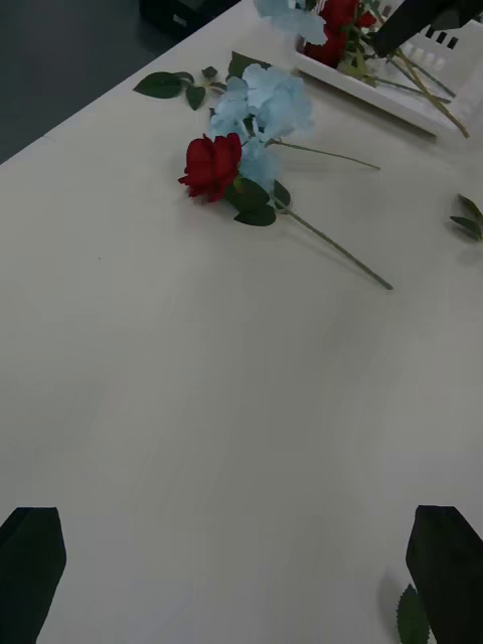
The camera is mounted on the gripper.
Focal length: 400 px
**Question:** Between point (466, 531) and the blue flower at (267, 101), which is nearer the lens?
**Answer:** point (466, 531)

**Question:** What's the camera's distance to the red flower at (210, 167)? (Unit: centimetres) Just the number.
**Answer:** 46.7

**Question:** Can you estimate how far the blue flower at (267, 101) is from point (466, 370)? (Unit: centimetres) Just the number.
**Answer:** 41.7

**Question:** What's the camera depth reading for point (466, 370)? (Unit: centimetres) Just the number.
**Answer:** 47.7

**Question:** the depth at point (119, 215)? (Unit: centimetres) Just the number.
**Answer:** 47.9

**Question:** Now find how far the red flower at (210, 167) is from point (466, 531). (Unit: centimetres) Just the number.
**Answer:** 44.9

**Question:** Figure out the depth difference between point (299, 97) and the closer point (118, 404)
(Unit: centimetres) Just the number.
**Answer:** 13.9

